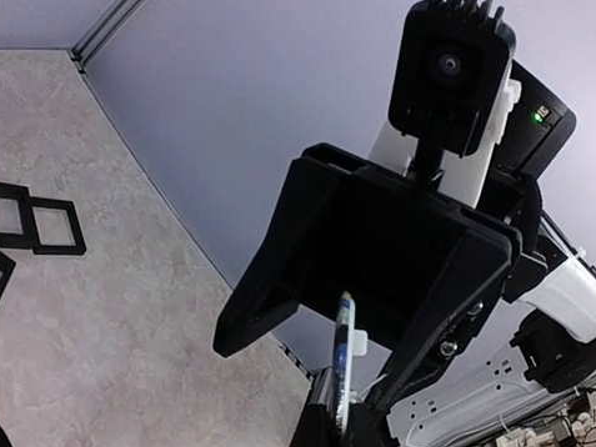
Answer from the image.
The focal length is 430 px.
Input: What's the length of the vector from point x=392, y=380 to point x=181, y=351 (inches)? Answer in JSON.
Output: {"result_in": 17.9}
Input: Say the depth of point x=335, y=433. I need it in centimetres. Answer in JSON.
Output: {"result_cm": 7.9}
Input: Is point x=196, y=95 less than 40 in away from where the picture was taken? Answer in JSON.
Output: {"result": true}
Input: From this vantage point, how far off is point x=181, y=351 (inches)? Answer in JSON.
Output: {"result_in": 20.6}
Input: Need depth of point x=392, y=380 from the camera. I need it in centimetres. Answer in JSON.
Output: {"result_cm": 11.8}
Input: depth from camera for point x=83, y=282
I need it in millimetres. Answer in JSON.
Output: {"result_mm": 457}
